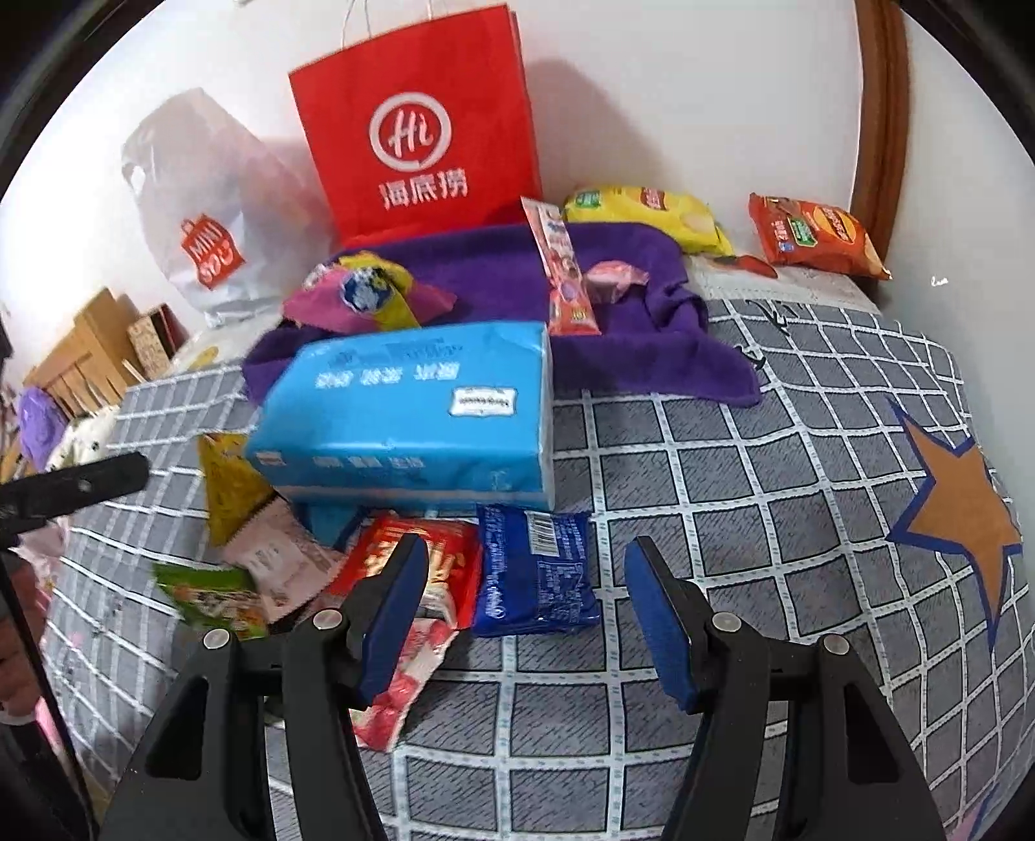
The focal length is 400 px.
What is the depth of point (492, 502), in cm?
18.3
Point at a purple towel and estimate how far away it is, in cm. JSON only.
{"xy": [655, 345], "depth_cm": 21.2}
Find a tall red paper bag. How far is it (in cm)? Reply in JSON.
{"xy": [414, 118], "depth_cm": 27.0}
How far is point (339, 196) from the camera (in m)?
0.336
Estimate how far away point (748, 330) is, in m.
0.256
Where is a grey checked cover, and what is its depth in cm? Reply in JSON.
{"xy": [774, 503], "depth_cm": 17.4}
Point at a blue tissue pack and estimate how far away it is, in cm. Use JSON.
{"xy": [537, 588], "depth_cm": 14.7}
